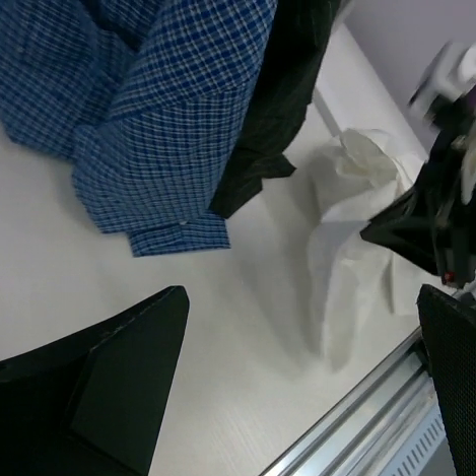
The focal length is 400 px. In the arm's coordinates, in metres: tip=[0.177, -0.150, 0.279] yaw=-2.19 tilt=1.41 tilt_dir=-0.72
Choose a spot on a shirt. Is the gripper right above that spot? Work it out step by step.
Shirt: at (346, 275)
Spot straight below the gripper: (141, 392)
Error right in the picture ≈ 0.208 m
Error up in the picture ≈ 0.148 m
Picture right, in the arm's axes = (cos(yaw), sin(yaw)) = (cos(-2.19), sin(-2.19)) = (-0.580, -0.814)
Picture up, in the arm's axes = (-sin(yaw), cos(yaw)) = (0.814, -0.580)
Move = error right × picture right + error up × picture up = 0.208 × (-0.580, -0.814) + 0.148 × (0.814, -0.580) = (0.000, -0.255) m
Target = tip + move = (0.177, -0.150) + (0.000, -0.255) = (0.177, -0.405) m
Length of the move = √(0.000² + (-0.255)²) = 0.255 m
Lined up (within 0.02 m)? 0.255 ≥ 0.02, so no
